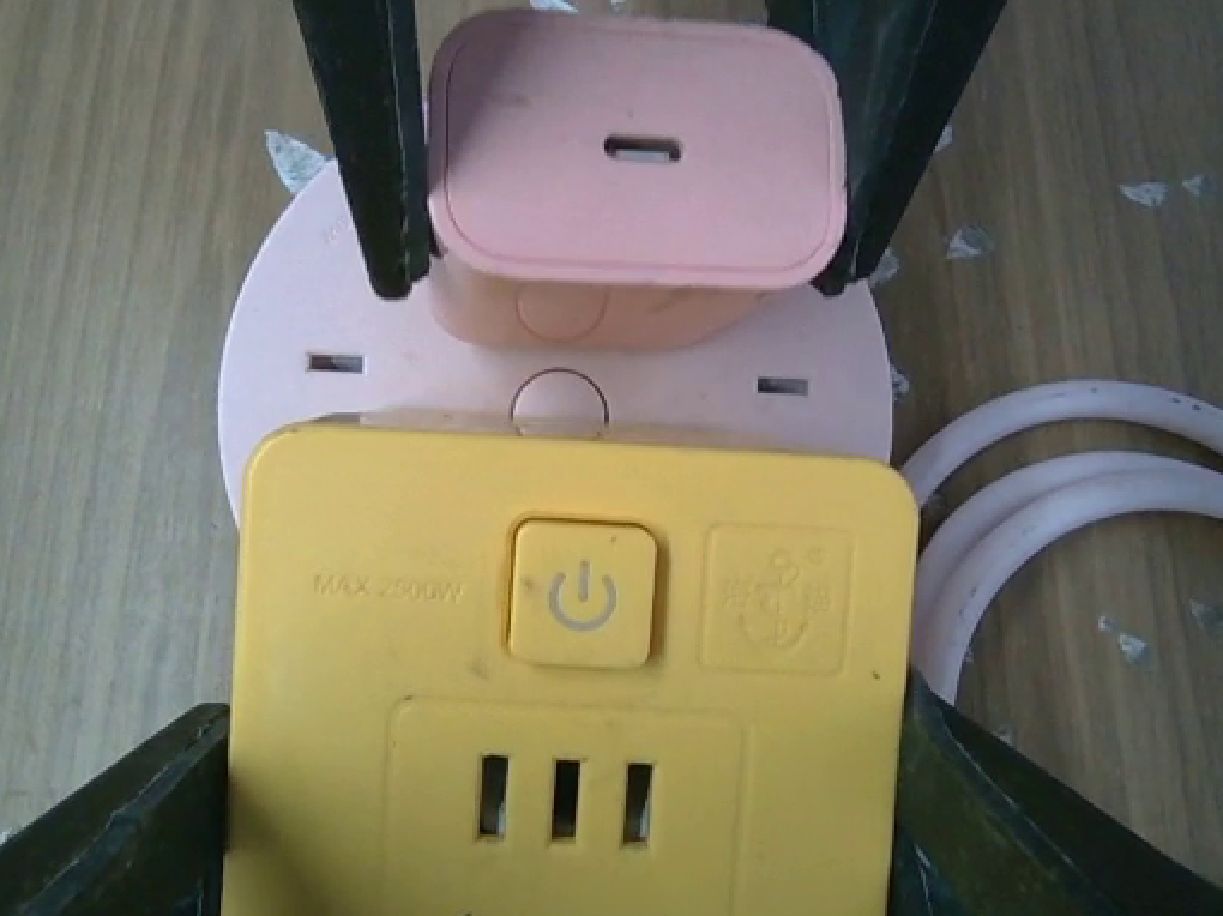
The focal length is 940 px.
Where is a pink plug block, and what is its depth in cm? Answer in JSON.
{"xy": [636, 171], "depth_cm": 9.2}
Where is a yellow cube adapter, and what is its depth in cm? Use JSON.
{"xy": [567, 698], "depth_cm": 8.1}
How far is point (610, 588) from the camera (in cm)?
8.0
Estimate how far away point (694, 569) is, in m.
0.082
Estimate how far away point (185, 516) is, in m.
0.178
